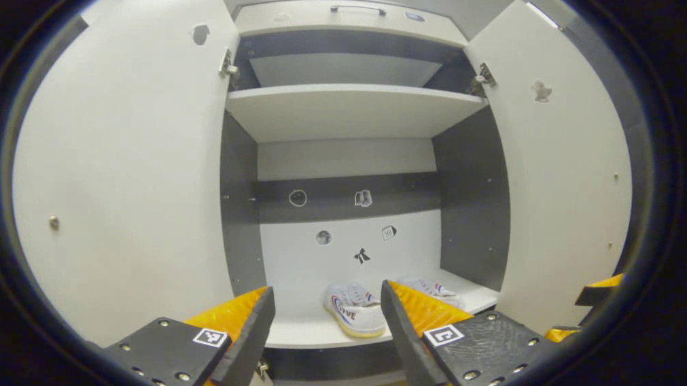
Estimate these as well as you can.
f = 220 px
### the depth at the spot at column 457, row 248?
53.3 centimetres

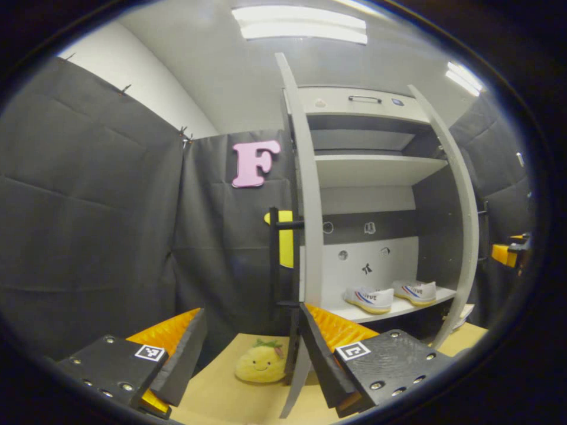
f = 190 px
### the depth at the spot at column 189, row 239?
113.9 centimetres

